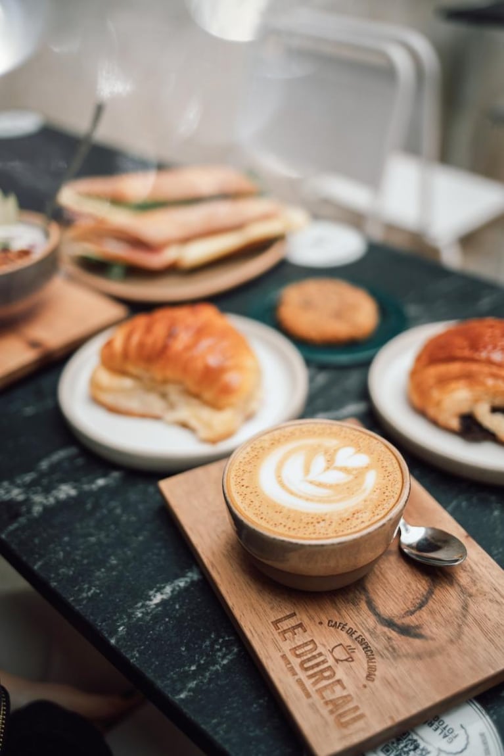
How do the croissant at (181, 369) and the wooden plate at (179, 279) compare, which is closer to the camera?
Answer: the croissant
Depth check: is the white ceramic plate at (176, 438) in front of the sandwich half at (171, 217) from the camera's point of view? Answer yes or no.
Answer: yes
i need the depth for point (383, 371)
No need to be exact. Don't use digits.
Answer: sixty-five centimetres
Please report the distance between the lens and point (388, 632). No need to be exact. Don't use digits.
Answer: forty-nine centimetres
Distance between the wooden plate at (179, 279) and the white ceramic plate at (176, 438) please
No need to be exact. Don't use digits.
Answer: twenty-two centimetres
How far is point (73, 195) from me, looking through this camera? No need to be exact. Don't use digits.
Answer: eighty-four centimetres
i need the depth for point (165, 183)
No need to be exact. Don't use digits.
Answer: eighty-five centimetres
